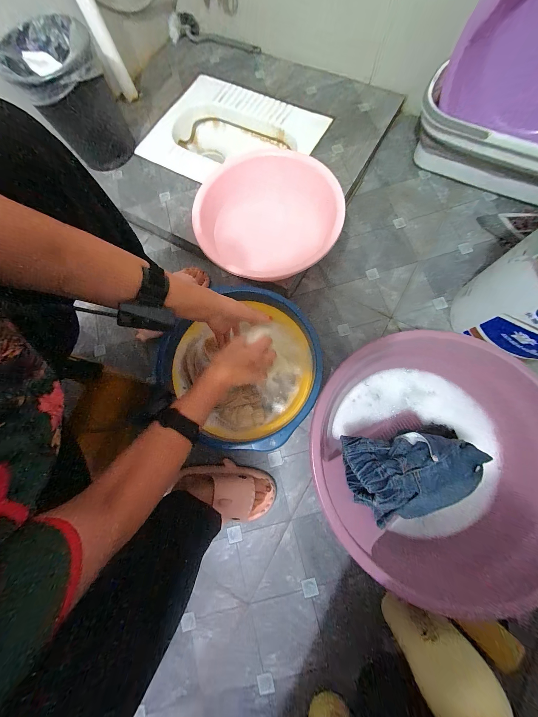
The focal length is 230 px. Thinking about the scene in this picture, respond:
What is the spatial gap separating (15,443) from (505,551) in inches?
33.71

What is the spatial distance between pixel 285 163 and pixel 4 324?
0.668 metres

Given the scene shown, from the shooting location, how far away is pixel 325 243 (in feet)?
1.878

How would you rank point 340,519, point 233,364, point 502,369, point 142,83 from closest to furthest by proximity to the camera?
point 233,364, point 340,519, point 502,369, point 142,83

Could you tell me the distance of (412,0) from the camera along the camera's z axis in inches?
24.94

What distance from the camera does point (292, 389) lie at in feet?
1.911

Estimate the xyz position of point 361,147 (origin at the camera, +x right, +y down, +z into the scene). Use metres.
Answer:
(0.295, -0.674, 0.748)

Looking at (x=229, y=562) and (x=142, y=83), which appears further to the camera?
(x=142, y=83)

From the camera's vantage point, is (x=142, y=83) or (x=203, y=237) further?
(x=142, y=83)

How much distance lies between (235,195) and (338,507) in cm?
75.7

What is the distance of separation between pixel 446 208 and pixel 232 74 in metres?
0.948

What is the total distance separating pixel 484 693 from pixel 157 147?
1465 mm

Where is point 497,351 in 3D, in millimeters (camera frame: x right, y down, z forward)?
(466, -14, 478)

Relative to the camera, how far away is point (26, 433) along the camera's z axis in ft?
0.766

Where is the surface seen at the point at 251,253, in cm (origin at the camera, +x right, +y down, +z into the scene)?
(-4.7, -27.9, 62.1)

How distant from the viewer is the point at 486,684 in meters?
0.346

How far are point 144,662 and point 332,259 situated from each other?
843mm

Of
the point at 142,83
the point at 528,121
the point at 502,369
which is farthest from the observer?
the point at 142,83

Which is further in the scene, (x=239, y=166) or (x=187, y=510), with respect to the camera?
(x=239, y=166)

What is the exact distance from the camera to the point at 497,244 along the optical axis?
0.710 meters

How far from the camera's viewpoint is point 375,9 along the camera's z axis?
685 millimetres

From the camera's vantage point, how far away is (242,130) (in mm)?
864

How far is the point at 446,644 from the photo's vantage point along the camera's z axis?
0.395m
